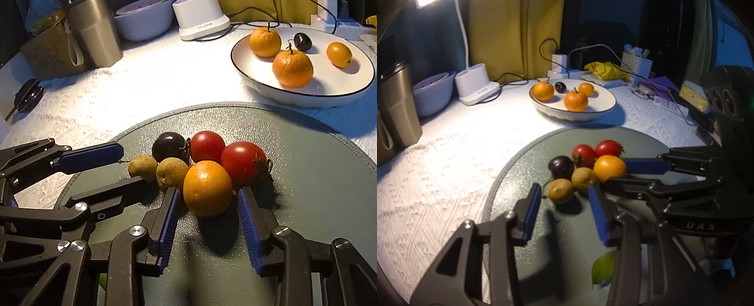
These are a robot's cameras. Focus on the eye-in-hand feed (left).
Q: Range to the metal tumbler at (x=94, y=29)? [meters] Just the number.
A: 0.290
Q: Of the dark plum at (x=303, y=41) and the white bowl at (x=142, y=18), which lies nearer to the camera?
A: dark plum
Q: Please compute the straight-line distance between the metal tumbler at (x=94, y=29) and the round grey mat at (x=328, y=174). [meters] Just the number.
A: 0.400
Q: From this vantage point, how far off is the point at (x=349, y=123)? [meters] Just the number.
A: 0.147
Q: distance from camera to the round grey mat at (x=328, y=174)? [meters] Just the number.
A: 0.127
Q: What distance separates the point at (x=314, y=105) from the camera? [meters] Just the number.
A: 0.153
